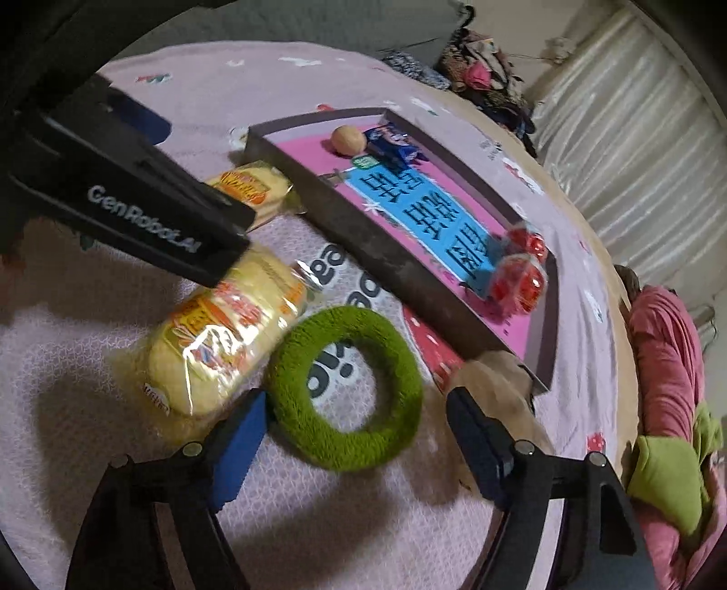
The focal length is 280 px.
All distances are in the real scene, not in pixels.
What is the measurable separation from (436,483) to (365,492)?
0.134 ft

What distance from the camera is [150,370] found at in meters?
0.078

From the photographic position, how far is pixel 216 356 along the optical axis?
0.295 ft

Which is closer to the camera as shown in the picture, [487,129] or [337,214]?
[337,214]

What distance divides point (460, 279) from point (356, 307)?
122 millimetres

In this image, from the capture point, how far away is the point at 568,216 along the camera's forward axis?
71.9 cm

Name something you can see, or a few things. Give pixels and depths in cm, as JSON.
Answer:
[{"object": "beige scrunchie", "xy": [500, 377], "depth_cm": 12.5}]

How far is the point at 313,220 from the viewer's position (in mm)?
184

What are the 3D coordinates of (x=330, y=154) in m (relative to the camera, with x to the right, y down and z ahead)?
(-0.029, -0.155, 0.232)

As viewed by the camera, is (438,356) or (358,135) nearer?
(438,356)

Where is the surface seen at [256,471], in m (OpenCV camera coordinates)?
(-0.042, 0.062, 0.095)

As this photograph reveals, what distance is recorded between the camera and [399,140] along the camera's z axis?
0.255 metres

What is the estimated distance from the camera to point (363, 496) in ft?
0.350

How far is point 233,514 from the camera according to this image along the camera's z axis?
0.081m

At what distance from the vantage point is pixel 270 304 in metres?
0.114

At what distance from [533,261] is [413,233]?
105 millimetres

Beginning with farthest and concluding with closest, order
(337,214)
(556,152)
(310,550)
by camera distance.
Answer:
1. (556,152)
2. (337,214)
3. (310,550)

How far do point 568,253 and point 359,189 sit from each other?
437 millimetres
